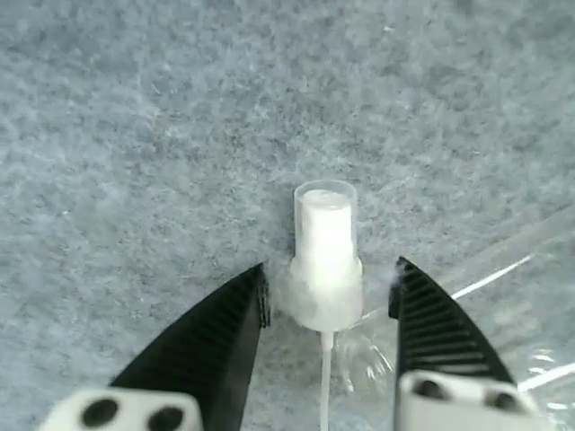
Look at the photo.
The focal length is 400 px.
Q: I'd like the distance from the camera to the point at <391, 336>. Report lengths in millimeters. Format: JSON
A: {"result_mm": 151}
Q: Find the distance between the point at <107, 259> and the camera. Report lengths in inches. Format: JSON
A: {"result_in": 5.5}
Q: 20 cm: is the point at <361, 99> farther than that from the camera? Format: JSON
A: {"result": false}
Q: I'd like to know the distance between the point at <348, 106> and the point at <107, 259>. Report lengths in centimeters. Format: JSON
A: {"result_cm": 9.5}
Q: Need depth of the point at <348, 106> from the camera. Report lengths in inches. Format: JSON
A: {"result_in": 4.3}
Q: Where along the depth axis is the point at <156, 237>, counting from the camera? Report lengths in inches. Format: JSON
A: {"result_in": 5.3}
